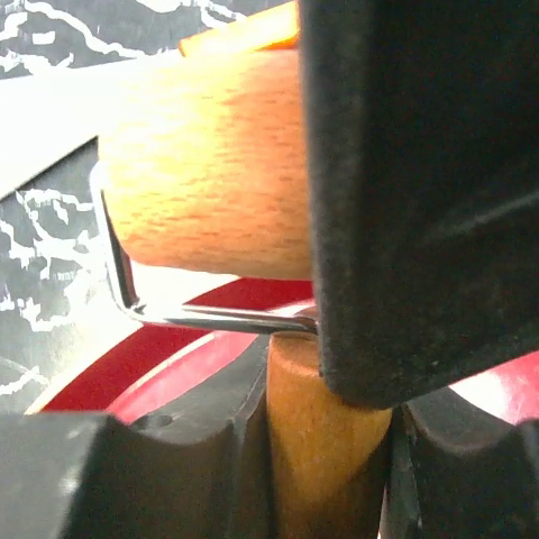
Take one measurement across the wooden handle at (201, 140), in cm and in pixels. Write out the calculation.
Actual size ≈ 2.8 cm
Edge pixels: (196, 56), (209, 272)
Size in pixels = sqrt((209 - 196)^2 + (272 - 56)^2) = 216 px
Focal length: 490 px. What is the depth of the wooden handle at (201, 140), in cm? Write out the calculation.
Depth = focal length * actual size / size in pixels = 490 * 2.8 / 216 = 6.4 cm
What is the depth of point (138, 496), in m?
0.04
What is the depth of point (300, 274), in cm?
6.4
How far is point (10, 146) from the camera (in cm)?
23.0
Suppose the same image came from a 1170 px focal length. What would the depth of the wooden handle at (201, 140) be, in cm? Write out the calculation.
Depth = focal length * actual size / size in pixels = 1170 * 2.8 / 216 = 15.2 cm
